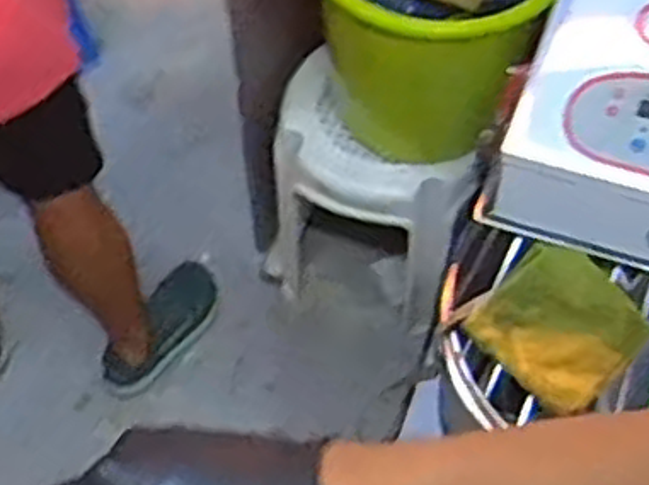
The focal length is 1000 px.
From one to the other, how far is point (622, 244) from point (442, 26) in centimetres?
32.3

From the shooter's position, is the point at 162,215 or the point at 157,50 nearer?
the point at 162,215

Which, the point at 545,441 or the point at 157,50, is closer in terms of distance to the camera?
the point at 545,441

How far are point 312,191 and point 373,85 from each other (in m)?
0.20

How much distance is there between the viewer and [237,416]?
189.5cm

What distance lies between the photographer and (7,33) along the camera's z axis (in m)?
1.18

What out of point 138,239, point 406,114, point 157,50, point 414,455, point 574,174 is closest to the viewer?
point 414,455

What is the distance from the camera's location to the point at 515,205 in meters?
1.03

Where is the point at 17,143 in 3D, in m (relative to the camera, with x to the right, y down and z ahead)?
(-0.406, -0.130, 1.345)

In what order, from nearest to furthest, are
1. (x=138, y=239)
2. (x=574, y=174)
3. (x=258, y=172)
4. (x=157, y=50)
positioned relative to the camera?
(x=574, y=174)
(x=258, y=172)
(x=138, y=239)
(x=157, y=50)

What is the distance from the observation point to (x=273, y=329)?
186.3cm

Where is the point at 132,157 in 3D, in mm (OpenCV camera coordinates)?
(-401, -176, 2113)

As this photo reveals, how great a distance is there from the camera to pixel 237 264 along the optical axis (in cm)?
186.5

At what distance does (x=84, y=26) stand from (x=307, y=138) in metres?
0.86

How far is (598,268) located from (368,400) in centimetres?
93.6

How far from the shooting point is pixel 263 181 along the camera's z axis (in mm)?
1781

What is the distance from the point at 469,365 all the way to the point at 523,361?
64 millimetres

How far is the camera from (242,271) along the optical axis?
184.7 centimetres

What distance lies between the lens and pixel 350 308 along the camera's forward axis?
1.85 m

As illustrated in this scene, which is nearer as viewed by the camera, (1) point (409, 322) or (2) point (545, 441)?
(2) point (545, 441)

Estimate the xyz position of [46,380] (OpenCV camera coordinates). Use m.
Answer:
(-0.495, 0.246, 1.778)

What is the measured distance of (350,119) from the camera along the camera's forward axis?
1.46 metres

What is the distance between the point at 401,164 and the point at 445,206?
0.09m
